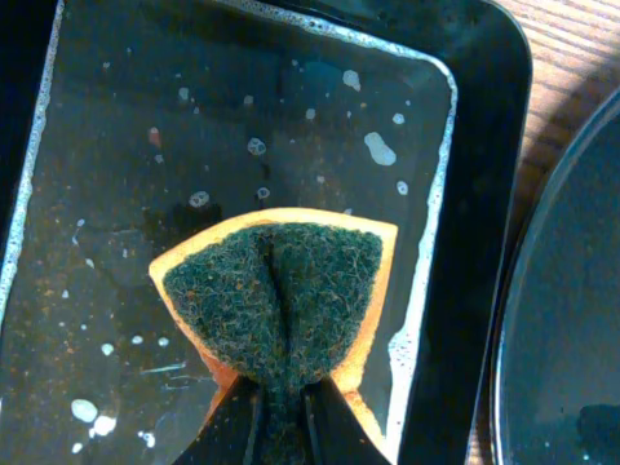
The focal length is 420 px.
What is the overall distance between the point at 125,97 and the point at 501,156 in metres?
0.151

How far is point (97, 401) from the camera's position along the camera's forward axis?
15.6 cm

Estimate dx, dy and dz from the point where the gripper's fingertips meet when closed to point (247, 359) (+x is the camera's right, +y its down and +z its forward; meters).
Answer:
(-0.005, -0.010, -0.015)

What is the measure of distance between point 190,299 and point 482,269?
0.129 metres

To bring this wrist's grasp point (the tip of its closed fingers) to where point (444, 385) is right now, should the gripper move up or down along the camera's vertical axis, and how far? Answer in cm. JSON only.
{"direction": "down", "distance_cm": 3.1}

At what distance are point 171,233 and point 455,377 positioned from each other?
130 mm

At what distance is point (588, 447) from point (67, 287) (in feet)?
0.864

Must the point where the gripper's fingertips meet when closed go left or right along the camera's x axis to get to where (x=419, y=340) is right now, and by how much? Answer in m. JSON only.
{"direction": "right", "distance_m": 0.057}

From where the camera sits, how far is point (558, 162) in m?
0.198

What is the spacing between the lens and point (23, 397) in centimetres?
14.8

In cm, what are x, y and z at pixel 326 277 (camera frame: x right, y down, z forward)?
(0.3, 0.9, 8.8)

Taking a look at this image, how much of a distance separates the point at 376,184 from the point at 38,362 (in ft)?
0.506

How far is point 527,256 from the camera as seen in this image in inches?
7.77

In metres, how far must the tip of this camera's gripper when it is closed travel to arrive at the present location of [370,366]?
0.103

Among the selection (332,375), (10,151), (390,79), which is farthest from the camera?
(390,79)

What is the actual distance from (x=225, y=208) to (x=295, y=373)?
4.07 inches

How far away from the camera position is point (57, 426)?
5.96 inches

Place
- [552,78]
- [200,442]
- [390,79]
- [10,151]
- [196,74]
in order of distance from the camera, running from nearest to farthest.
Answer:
[200,442] < [10,151] < [196,74] < [390,79] < [552,78]

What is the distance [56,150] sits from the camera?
15.1 cm

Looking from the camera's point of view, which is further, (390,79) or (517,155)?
(390,79)

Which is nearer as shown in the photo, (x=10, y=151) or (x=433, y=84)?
(x=10, y=151)

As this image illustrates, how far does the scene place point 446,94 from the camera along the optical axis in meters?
0.200

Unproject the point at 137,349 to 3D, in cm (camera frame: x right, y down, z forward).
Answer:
(-6.8, 4.6, 16.0)

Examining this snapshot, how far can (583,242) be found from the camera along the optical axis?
0.732 feet

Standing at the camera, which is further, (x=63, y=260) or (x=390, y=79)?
(x=390, y=79)

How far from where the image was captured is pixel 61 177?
0.497 ft

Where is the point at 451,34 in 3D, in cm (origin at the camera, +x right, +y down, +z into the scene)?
(5.9, -8.3, 17.9)
